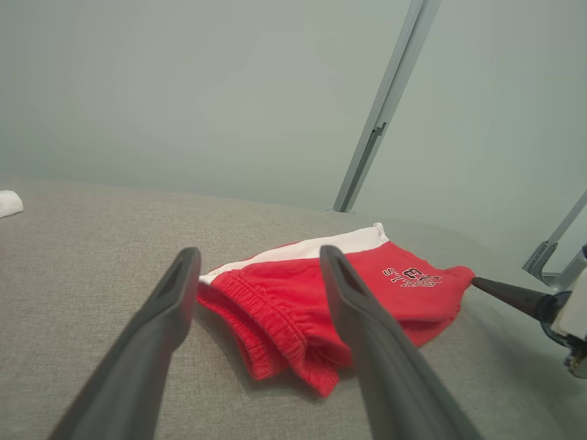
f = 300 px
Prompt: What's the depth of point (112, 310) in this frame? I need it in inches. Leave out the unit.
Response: 8

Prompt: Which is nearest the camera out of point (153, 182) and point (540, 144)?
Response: point (153, 182)

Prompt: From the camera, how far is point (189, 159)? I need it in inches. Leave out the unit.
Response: 28

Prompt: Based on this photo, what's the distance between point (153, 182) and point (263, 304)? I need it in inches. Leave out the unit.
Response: 24

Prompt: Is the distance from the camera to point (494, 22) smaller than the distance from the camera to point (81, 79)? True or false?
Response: False.

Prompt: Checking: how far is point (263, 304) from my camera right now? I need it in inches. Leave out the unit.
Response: 8

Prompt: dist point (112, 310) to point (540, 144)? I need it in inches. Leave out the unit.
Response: 49

